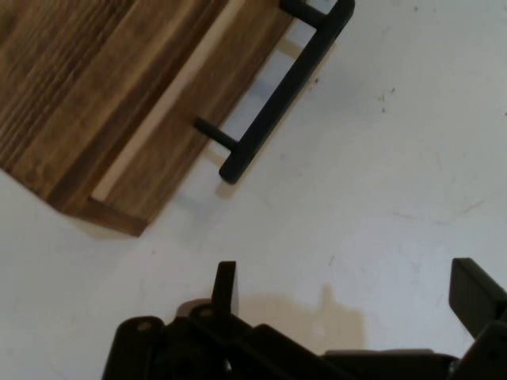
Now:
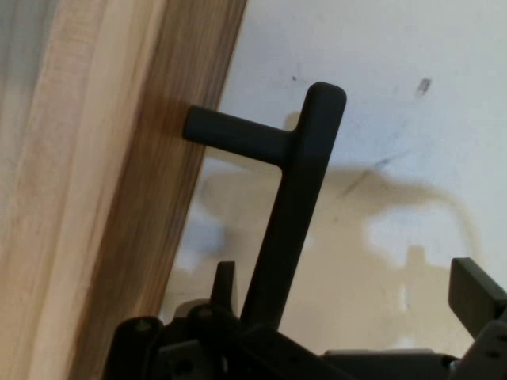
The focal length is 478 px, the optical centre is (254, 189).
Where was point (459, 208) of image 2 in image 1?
out of view
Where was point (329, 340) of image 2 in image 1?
[492, 263]
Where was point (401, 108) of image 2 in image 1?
out of view
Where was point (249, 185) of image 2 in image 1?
[464, 161]
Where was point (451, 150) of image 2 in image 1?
out of view
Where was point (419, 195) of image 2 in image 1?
out of view
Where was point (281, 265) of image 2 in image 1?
out of view
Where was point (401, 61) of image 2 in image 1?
out of view
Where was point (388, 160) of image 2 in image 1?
out of view
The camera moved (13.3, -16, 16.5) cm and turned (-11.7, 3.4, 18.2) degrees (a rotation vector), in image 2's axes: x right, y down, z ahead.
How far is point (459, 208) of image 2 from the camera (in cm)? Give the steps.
Match in image 1: out of view, so can't triangulate
Depth by eye ≈ 23.9 cm
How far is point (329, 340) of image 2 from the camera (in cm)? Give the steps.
Match in image 1: (492, 263)
Lens distortion: small
Corrected for the turn = (492, 263) rotated by (11.7, -3.4, -18.2) degrees = (455, 94)
Disparity in y = 94 - 340 = -246 px
Pixels from centre = 94 - 189 = -95 px
Depth = (focal length × move down - pixels from centre × move ahead) / disparity = (478 × (-16) - (-95) × 16.5) / (-246) = (-7648 - (-1567.5)) / (-246) = -6080.5 / (-246) = 24.7 cm
